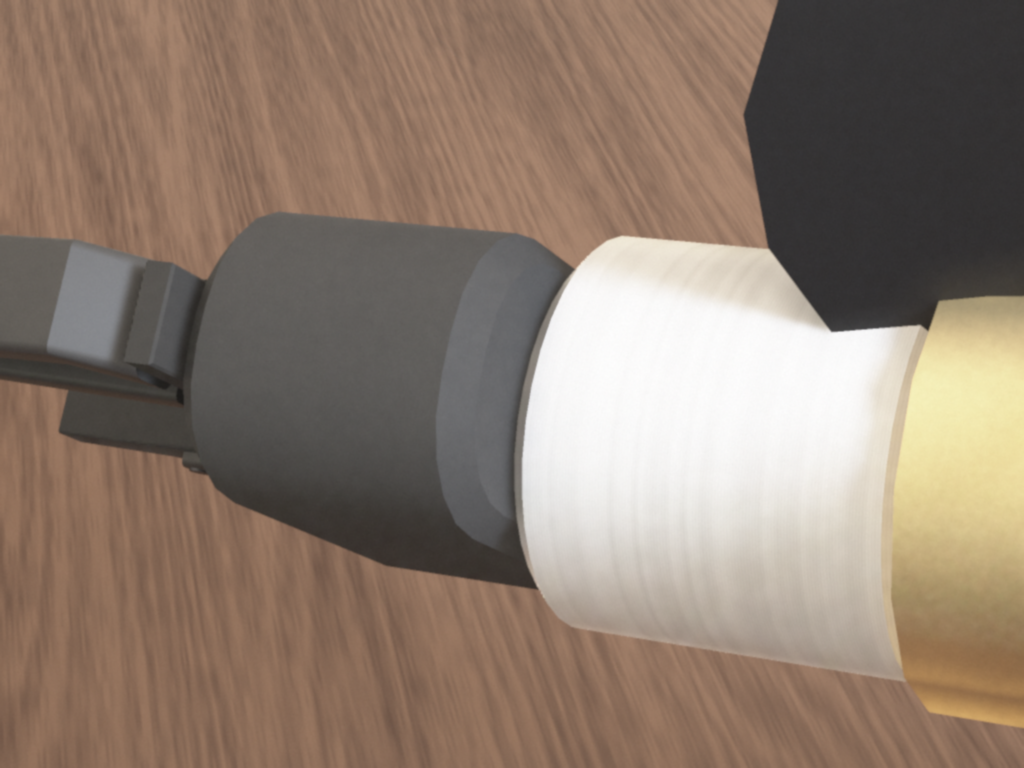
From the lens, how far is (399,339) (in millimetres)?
429

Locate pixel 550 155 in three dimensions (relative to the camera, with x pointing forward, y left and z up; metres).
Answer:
(1.101, -0.016, 0.096)

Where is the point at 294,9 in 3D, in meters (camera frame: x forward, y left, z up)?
(1.255, 0.104, 0.179)

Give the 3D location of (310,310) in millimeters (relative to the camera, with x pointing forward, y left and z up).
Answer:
(437, 34, 12)

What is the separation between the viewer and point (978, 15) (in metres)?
0.391

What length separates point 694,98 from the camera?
45.49 inches

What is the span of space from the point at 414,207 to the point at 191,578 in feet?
0.923

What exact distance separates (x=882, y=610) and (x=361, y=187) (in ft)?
2.223

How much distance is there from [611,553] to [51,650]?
0.381 metres

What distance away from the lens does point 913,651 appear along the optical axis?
41.4 centimetres

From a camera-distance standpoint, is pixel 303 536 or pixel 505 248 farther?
pixel 303 536

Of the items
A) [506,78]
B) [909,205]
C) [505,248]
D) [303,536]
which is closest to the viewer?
[909,205]

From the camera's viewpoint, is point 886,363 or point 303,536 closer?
point 886,363

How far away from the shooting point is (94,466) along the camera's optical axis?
34.44 inches

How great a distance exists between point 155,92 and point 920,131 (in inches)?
31.42

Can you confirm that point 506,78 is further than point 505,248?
Yes

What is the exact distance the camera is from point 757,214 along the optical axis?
1.049 m

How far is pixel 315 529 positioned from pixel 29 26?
2.650ft

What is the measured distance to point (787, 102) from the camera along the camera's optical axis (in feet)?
1.327

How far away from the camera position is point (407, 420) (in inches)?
16.79

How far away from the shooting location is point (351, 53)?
1.204m

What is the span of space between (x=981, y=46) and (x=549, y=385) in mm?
92

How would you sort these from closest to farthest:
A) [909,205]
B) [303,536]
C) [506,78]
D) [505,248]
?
[909,205] → [505,248] → [303,536] → [506,78]
